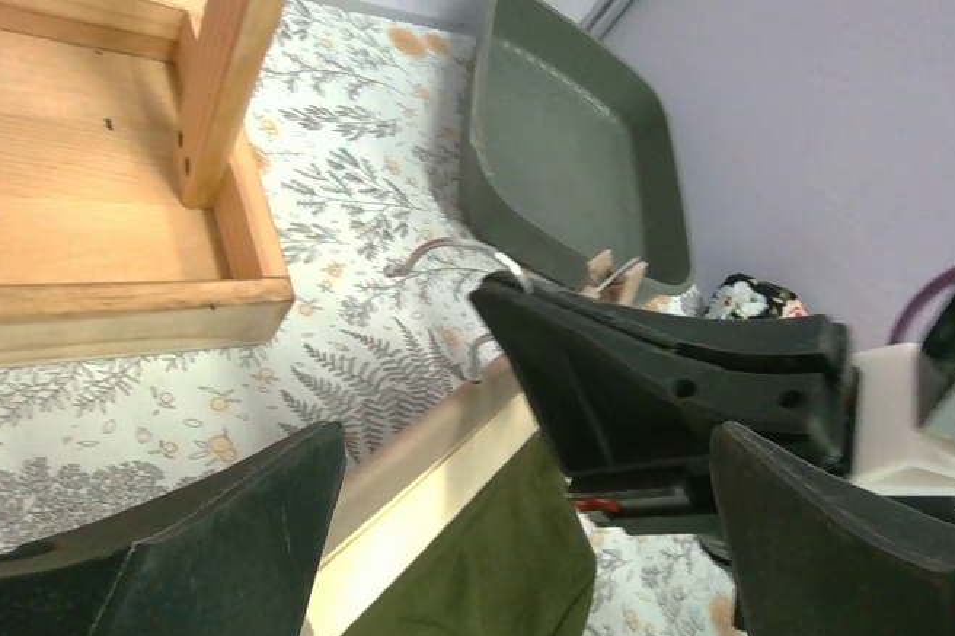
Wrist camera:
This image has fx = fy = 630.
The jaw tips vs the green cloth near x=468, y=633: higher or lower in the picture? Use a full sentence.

In the picture, the jaw tips appear higher than the green cloth near x=468, y=633.

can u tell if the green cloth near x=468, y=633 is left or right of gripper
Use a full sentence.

To line up with the green cloth, the gripper must shift left.

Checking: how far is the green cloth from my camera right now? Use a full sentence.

From the viewpoint of this photo, the green cloth is 37.9 centimeters away.

